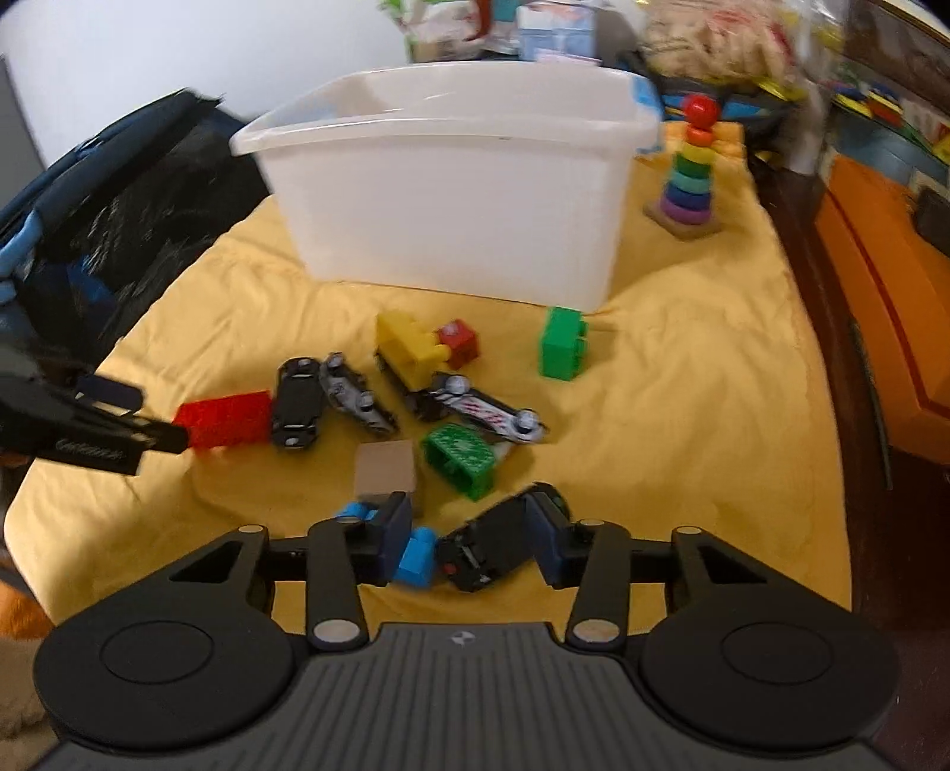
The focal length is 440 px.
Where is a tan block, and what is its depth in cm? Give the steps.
Location: (386, 466)
Edges: (354, 476), (418, 476)
Span in the image = 418 - 354 = 64 px
Actual span: about 3.1 cm
Distance from the camera = focal length * actual span / span in the image = 440 * 3.1 / 64 = 21.3 cm
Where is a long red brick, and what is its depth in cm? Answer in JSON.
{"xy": [223, 419], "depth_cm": 23.9}
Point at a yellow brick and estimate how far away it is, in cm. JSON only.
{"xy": [410, 347], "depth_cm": 24.2}
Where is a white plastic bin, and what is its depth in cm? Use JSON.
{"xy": [458, 196], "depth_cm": 24.4}
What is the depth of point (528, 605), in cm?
18.8
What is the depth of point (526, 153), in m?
0.207
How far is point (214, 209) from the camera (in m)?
0.685
